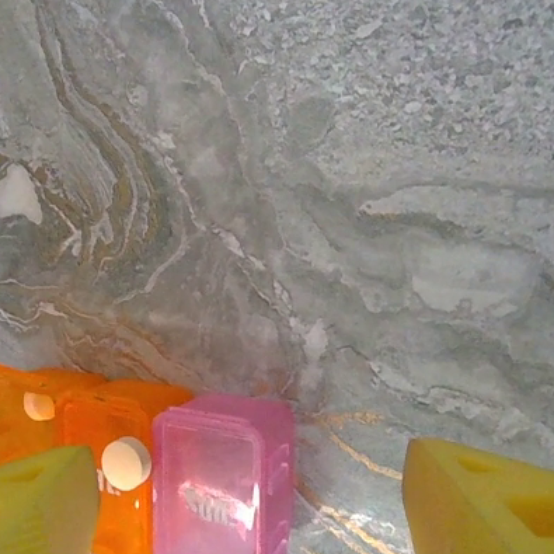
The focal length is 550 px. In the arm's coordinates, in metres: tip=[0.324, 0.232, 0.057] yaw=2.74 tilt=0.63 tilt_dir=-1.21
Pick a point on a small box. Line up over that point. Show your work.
Small box: at (225, 446)
Spot straight below the gripper: (328, 409)
Error right in the picture ≈ -0.015 m
Error up in the picture ≈ -0.003 m
Picture right, in the arm's axes = (cos(yaw), sin(yaw)) = (cos(2.74), sin(2.74)) = (-0.920, 0.391)
Picture up, in the arm's axes = (-sin(yaw), cos(yaw)) = (-0.391, -0.920)
Move = error right × picture right + error up × picture up = -0.015 × (-0.920, 0.391) + (-0.003) × (-0.391, -0.920) = (0.015, -0.003) m
Target = tip + move = (0.324, 0.232) + (0.015, -0.003) = (0.339, 0.229) m
Length of the move = √(0.015² + (-0.003)²) = 0.015 m
Lined up before the move (within 0.02 m)? 0.015 < 0.02, so yes
